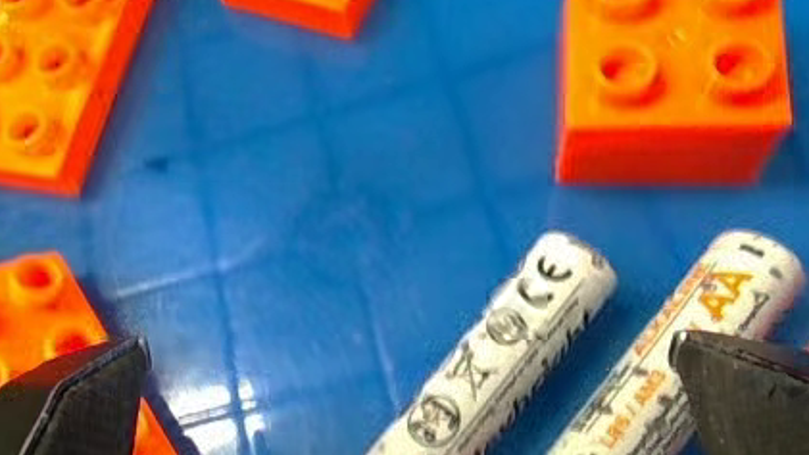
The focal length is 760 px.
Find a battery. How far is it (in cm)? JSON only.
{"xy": [431, 448], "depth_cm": 11.6}
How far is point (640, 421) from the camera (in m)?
0.111
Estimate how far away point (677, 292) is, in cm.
12.1
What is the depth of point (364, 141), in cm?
15.1
